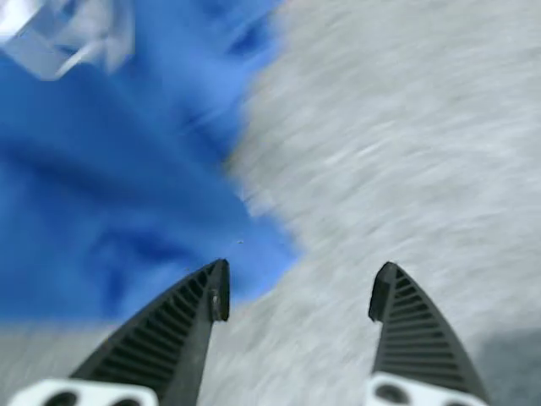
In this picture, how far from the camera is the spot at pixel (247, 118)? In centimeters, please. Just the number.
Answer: 21.6
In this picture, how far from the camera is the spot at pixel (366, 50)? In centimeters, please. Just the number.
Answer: 21.9
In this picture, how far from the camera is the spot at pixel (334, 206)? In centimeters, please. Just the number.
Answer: 21.5
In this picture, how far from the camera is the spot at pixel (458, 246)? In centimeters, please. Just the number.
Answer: 21.7
